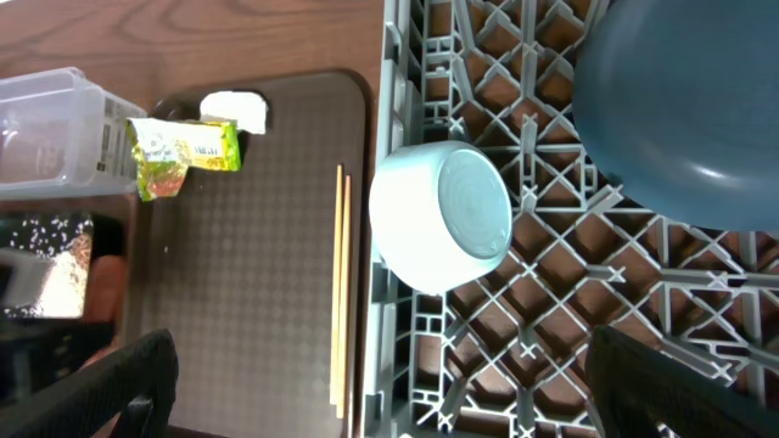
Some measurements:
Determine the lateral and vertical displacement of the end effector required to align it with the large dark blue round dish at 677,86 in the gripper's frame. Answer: right 179mm / up 44mm
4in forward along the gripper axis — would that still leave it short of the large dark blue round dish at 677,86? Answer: yes
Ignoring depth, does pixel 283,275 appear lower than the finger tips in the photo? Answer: no
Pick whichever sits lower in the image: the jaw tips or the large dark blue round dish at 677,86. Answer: the jaw tips
